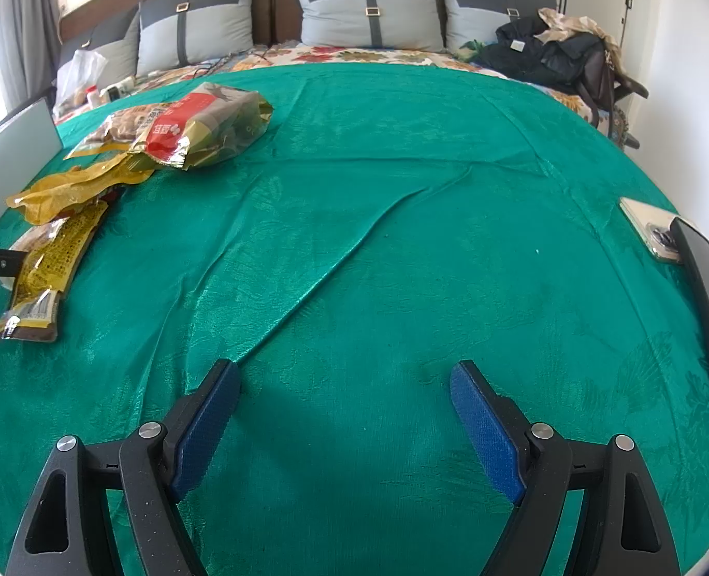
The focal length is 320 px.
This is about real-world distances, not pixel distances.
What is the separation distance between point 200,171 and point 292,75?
0.30 meters

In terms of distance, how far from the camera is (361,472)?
9.6 cm

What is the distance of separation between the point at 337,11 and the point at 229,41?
43.8cm

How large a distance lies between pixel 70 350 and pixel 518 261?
24.6 centimetres

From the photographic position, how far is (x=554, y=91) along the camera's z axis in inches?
29.73

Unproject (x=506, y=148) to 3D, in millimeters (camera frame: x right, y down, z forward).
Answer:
(139, -125, 246)

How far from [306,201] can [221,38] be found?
1251 mm

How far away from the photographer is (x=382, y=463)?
0.322 feet

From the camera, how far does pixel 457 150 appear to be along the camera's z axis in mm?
235

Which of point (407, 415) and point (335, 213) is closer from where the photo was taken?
point (407, 415)

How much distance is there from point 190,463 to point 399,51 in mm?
1280

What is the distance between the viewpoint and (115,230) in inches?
6.92

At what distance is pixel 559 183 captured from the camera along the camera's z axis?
216 mm

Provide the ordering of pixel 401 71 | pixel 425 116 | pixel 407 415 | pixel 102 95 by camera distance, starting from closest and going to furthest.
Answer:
pixel 407 415 → pixel 425 116 → pixel 401 71 → pixel 102 95

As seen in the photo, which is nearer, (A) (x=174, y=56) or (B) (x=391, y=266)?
(B) (x=391, y=266)

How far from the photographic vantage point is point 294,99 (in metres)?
0.32

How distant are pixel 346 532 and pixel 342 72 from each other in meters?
0.52

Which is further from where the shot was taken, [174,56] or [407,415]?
[174,56]

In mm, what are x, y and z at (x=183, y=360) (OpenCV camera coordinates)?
(-72, 31, 120)

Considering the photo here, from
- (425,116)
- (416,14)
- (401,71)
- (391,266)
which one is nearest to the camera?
(391,266)

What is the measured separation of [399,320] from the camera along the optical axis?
135 millimetres

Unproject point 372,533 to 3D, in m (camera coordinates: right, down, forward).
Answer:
(0.007, 0.081, 0.082)

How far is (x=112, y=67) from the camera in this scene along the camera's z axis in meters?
0.85
